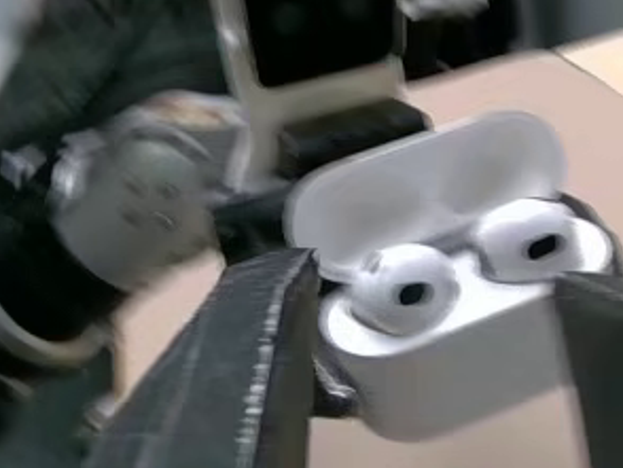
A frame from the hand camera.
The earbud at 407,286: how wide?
0.6 inches.
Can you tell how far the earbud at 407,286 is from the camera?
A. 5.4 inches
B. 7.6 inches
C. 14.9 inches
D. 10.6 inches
A
